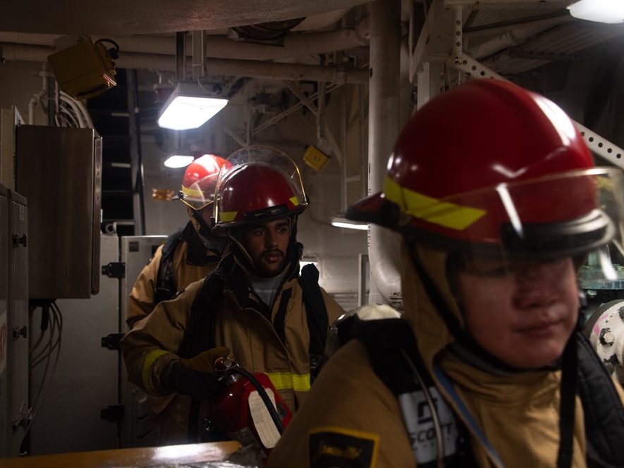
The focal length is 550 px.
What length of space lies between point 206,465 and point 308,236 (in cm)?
761

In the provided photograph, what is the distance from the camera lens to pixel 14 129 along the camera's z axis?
3.14 metres

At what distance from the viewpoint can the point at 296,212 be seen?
2.86 meters

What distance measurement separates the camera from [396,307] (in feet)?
10.4

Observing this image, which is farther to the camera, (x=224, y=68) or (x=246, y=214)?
(x=224, y=68)

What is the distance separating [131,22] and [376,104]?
1.88m

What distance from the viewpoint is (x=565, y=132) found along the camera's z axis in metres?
1.04

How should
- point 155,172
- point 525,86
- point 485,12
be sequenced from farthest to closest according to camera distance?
1. point 155,172
2. point 525,86
3. point 485,12

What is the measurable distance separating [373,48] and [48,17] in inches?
87.7

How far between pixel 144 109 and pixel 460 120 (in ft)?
27.3

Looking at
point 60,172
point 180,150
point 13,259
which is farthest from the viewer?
point 180,150

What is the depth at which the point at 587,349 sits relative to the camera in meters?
1.19

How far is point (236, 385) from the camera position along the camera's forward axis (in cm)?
206

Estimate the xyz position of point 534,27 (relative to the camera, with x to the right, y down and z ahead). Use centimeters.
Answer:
(147, -137, 360)

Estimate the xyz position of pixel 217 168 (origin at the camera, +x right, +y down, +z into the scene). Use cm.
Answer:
(-85, -59, 495)

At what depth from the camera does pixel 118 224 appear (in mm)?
6050

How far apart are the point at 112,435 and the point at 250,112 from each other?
5.09m

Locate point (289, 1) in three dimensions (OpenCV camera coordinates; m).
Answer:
(-0.08, -0.82, 1.94)

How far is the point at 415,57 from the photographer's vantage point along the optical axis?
3.17m

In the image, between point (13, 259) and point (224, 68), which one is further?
point (224, 68)

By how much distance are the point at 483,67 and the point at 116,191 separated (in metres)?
4.45

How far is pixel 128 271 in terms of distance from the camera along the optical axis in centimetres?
479

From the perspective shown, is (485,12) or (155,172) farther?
(155,172)
